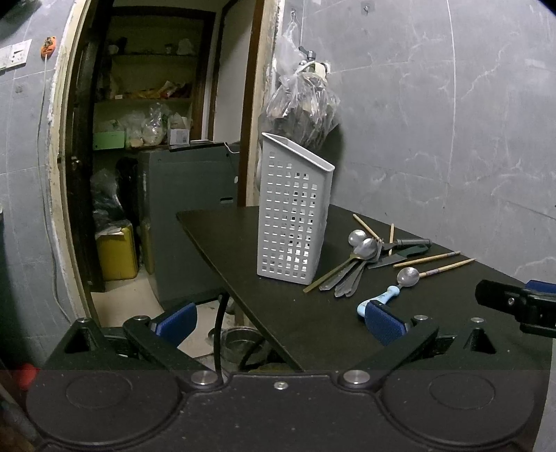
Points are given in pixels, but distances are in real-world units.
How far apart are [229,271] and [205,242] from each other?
0.111 meters

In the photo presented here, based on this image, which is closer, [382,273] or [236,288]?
[236,288]

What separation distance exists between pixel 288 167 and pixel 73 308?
2.931 ft

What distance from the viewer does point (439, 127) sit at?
47.2 centimetres

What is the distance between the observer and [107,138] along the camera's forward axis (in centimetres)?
143.9

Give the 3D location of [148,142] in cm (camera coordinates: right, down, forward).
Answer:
(-101.1, -74.2, 168.2)

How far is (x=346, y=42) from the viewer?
62.8cm

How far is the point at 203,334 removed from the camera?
3.910 ft

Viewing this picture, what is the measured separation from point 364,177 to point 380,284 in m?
0.440

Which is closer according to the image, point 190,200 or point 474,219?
point 474,219

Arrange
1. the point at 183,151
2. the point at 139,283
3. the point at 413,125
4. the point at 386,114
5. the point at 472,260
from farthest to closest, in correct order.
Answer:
1. the point at 139,283
2. the point at 183,151
3. the point at 386,114
4. the point at 413,125
5. the point at 472,260

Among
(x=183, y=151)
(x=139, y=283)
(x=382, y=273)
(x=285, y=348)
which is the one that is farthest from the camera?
(x=139, y=283)

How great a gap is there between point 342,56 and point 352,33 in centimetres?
9.0

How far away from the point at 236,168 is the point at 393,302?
44.61 inches

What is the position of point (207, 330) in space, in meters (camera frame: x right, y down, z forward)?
(-0.373, 0.453, 1.219)

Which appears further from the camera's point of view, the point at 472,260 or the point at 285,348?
the point at 472,260

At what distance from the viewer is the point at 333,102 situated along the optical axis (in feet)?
2.049

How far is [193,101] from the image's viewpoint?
5.700ft

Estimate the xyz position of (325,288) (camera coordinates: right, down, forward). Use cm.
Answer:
(5.4, 5.8, 31.2)

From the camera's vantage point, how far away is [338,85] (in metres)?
0.702

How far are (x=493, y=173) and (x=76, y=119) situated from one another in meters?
1.775

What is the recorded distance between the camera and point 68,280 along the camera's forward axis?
2.139ft

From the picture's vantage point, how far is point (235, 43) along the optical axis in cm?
134.2
